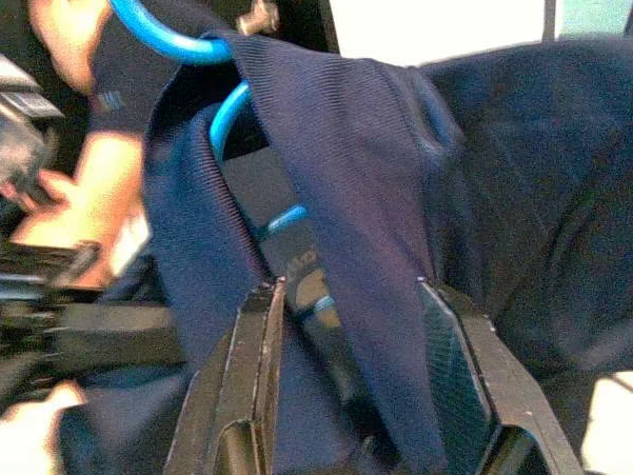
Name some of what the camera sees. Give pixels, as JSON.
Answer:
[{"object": "blue hook", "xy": [166, 38]}]

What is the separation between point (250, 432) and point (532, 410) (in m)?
0.044

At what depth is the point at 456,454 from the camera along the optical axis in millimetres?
78

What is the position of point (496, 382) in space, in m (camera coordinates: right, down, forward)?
(0.030, 0.024, 0.071)

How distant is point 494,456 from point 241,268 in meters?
0.077

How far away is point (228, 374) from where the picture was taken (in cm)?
7.2

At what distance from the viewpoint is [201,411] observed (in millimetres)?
69

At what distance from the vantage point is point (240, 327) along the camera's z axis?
0.274ft

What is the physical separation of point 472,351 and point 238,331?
44mm

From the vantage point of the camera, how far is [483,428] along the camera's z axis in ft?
0.225

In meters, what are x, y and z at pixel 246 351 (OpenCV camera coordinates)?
(-0.013, 0.021, 0.078)

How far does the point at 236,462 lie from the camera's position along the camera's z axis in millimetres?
65

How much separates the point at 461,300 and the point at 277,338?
0.040 metres

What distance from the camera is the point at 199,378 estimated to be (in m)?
0.074

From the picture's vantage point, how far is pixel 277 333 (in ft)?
0.280
